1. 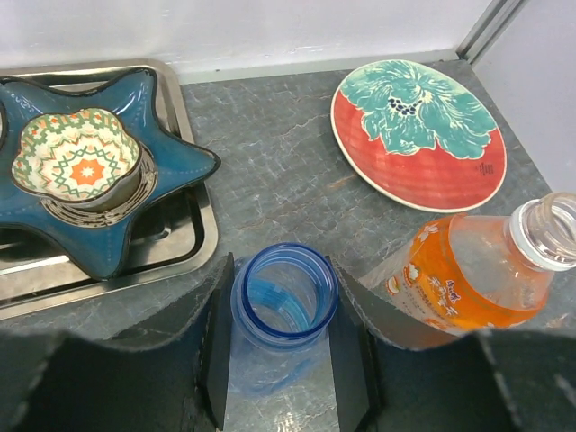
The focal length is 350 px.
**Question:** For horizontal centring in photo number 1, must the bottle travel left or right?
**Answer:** left

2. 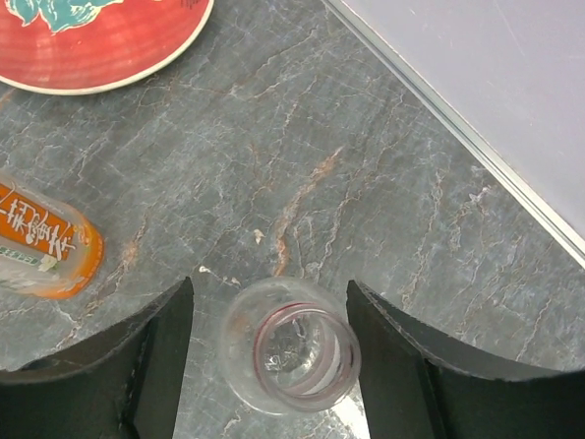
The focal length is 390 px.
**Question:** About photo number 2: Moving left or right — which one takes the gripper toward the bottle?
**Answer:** left

